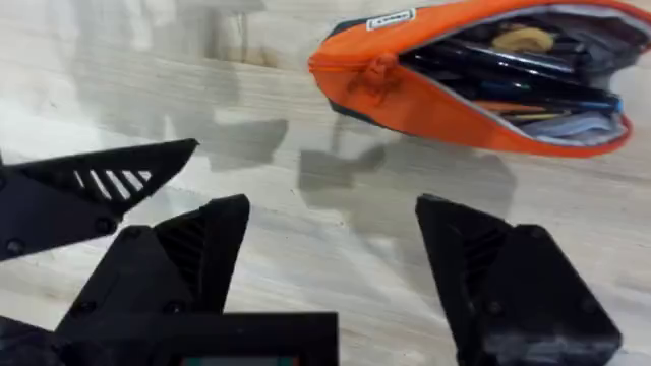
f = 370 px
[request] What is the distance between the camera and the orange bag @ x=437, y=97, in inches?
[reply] roughly 9.5 in
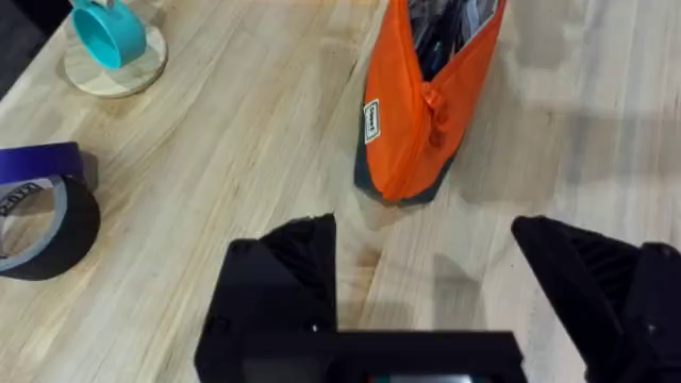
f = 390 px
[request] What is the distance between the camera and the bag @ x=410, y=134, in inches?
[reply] roughly 11.5 in
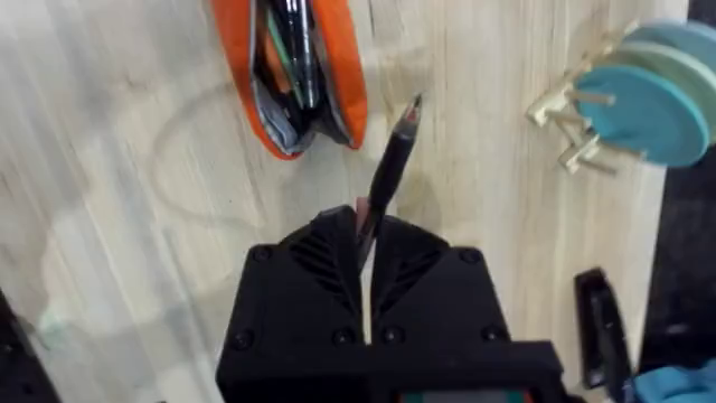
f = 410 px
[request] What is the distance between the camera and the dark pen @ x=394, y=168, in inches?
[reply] roughly 7.3 in
